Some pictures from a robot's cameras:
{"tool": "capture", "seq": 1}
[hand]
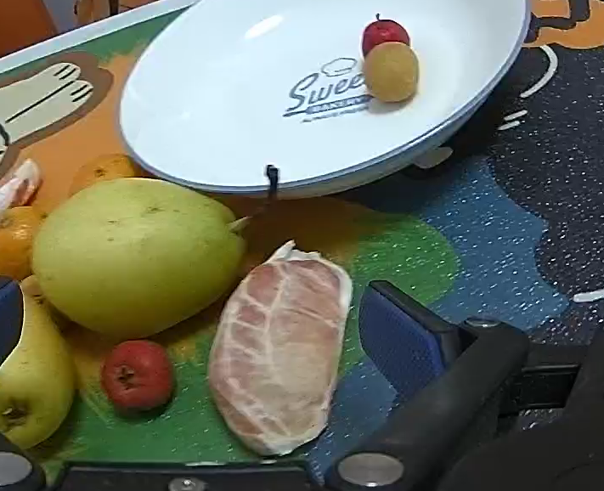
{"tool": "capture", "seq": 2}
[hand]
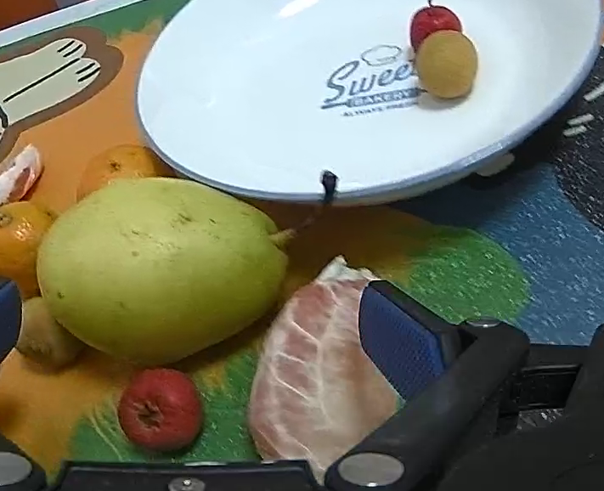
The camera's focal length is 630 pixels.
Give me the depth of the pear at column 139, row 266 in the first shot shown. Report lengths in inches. 8.4
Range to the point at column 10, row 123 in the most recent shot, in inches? 14.4
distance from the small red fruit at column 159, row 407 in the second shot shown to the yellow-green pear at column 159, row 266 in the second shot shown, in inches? 1.7
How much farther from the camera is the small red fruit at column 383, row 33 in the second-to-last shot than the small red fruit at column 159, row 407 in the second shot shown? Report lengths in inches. 4.3
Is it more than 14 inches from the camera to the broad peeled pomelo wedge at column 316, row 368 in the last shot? no
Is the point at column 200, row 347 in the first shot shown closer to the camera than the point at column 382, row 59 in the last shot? yes
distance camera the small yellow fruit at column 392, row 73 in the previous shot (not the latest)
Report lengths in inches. 10.7
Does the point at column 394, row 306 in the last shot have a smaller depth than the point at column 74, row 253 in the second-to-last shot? yes
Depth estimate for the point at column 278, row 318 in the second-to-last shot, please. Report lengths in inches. 8.3
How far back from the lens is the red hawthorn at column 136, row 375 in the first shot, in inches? 8.4
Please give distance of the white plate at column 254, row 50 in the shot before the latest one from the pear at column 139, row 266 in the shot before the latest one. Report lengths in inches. 7.0
